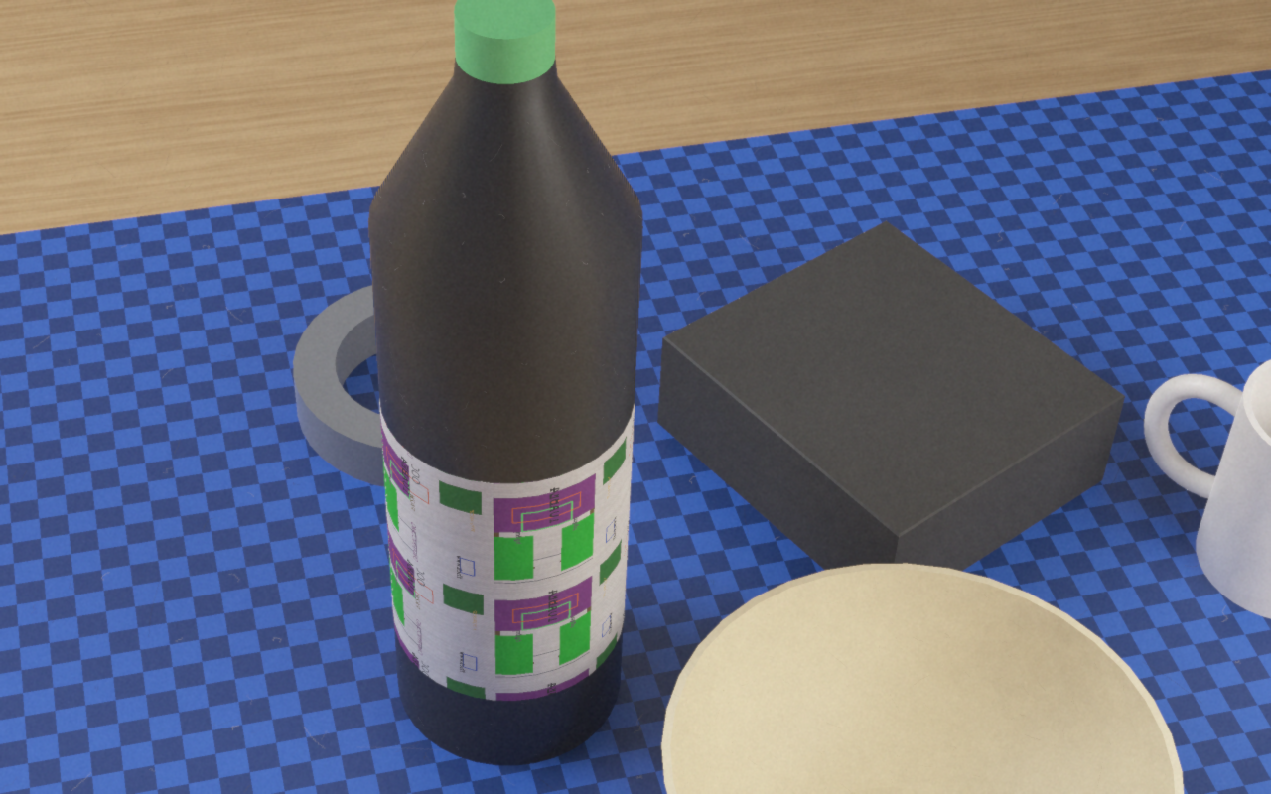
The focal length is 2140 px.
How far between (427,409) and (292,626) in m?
0.20

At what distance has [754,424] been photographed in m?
0.89

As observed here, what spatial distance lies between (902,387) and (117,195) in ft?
4.35

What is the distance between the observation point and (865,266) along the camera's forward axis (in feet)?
3.13

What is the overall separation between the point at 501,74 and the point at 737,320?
0.31 m

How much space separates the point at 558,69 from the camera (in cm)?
223.3

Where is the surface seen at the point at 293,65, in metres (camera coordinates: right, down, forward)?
(-0.355, -0.345, 2.222)

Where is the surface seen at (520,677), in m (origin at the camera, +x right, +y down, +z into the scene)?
(-0.042, 0.102, 0.778)

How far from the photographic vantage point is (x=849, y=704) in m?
0.81

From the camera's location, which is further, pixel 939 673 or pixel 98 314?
pixel 98 314

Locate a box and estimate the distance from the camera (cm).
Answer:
(886, 408), 88.8 cm

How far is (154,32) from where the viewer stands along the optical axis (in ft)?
7.40

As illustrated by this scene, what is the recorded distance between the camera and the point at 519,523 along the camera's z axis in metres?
0.72

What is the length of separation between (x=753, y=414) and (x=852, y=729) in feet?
0.47

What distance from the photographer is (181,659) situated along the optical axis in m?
0.85

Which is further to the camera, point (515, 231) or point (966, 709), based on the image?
point (966, 709)

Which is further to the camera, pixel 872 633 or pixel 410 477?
pixel 872 633

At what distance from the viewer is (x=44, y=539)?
889mm
